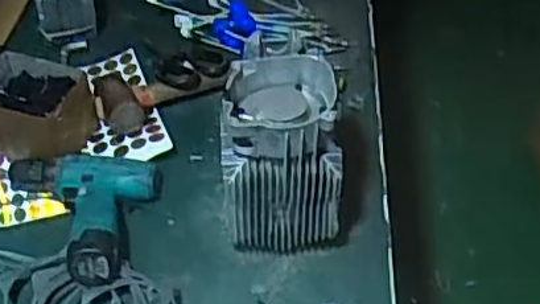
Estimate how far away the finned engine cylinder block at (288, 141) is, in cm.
82.7
